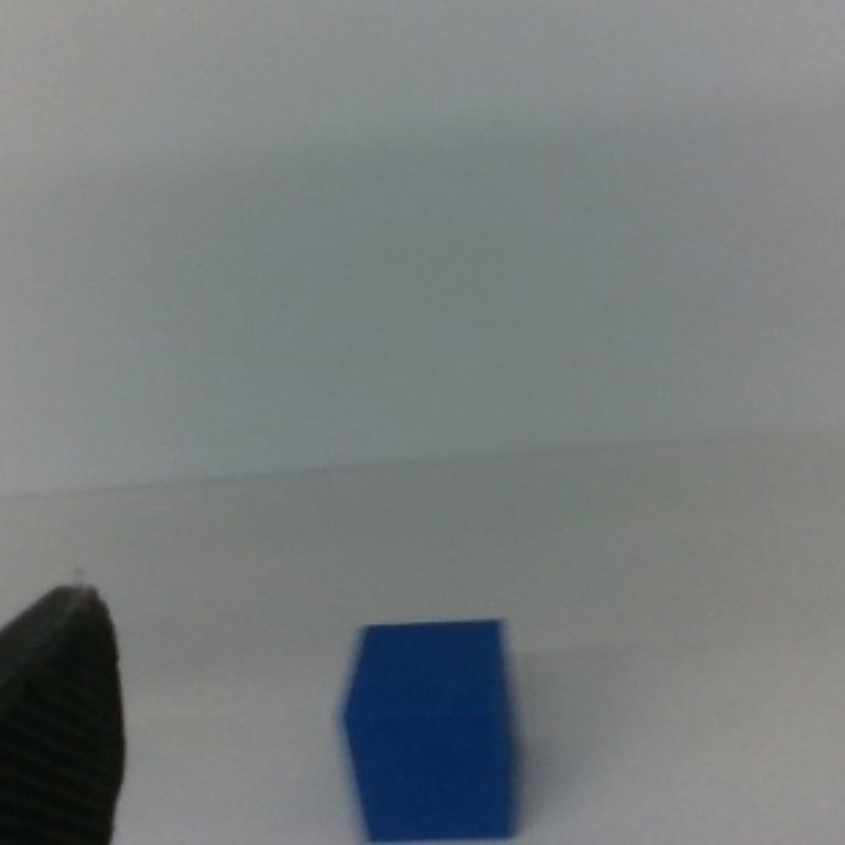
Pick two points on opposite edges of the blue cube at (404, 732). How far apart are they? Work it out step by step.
Actual size ~ 5.2 cm
Opposite edges: (345, 736), (513, 727)
Apparent size = sqrt((513 - 345)**2 + (736 - 727)**2) = 168 px
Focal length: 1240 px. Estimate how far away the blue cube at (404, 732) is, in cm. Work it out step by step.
Depth = focal length * actual size / apparent size = 1240 * 5.2 / 168 = 38.4 cm
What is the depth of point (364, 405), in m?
0.67
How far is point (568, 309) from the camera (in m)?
0.65
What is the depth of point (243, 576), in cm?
59.0
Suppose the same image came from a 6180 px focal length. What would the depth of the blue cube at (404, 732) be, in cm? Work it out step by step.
Depth = focal length * actual size / apparent size = 6180 * 5.2 / 168 = 191.3 cm
